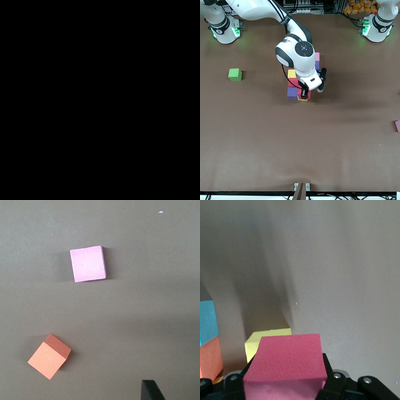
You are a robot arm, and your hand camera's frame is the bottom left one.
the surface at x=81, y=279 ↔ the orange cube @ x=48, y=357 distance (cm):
17.6
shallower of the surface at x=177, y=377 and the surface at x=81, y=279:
surface at x=81, y=279
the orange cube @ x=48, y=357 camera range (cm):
52.2
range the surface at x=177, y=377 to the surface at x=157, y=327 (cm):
12.1
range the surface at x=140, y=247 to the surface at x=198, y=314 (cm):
18.8
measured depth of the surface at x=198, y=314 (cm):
55.3
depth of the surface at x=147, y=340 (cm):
56.7
